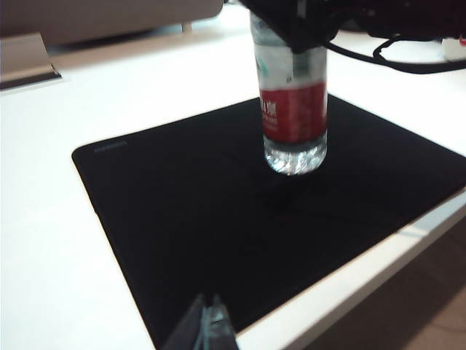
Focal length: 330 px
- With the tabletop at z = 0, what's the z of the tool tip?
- The drop is 0.121 meters.
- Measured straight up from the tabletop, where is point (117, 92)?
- It's 0.000 meters up.
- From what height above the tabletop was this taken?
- It's 0.209 meters up.
